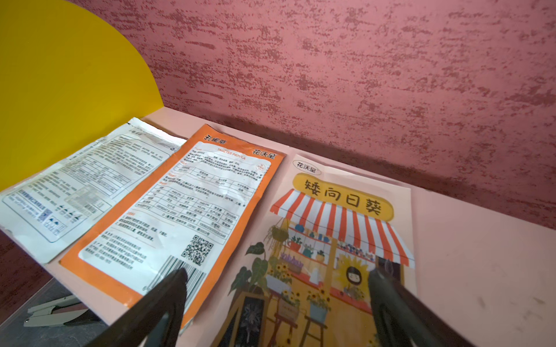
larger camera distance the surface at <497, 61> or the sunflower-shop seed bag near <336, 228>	the surface at <497, 61>
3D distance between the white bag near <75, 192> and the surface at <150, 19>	34.4 centimeters
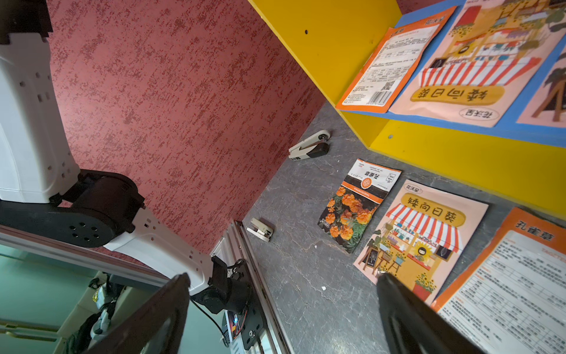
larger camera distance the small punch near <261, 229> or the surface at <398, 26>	the small punch near <261, 229>
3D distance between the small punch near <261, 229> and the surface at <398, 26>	52.6 centimeters
